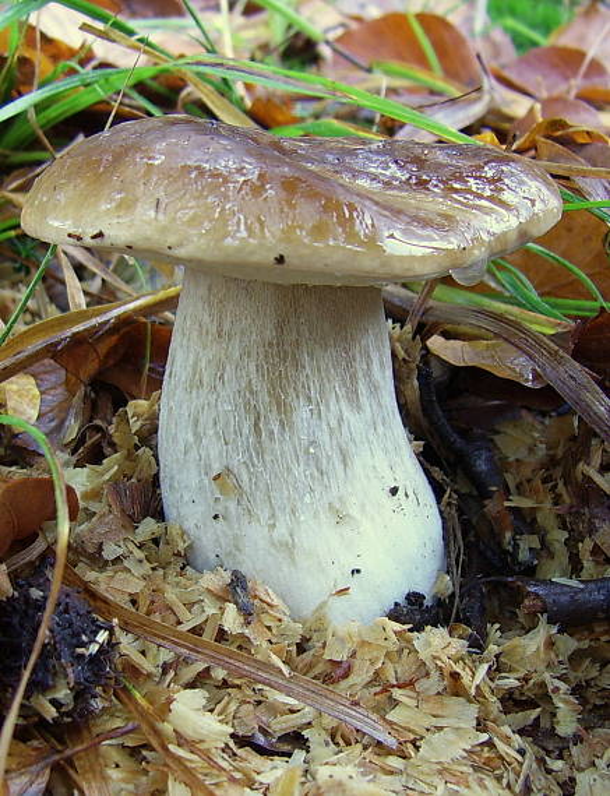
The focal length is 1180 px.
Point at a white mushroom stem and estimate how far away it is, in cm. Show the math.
Pixel: (293, 447)
Edge pixels: (218, 277), (372, 617)
Size in pixels = √((372 - 218)² + (617 - 277)²) = 373 px
True size ≈ 8.2 cm
Depth = focal length × true size / size in pixels = 1180 × 8.2 / 373 = 25.9 cm
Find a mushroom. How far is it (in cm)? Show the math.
Pixel: (295, 330)
Edge pixels: (257, 133), (345, 619)
Size in pixels = √((345 - 257)² + (619 - 133)²) = 494 px
True size ≈ 10.7 cm
Depth = focal length × true size / size in pixels = 1180 × 10.7 / 494 = 25.6 cm
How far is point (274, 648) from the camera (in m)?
0.245
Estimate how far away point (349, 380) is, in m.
0.265
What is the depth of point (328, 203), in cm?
21.6
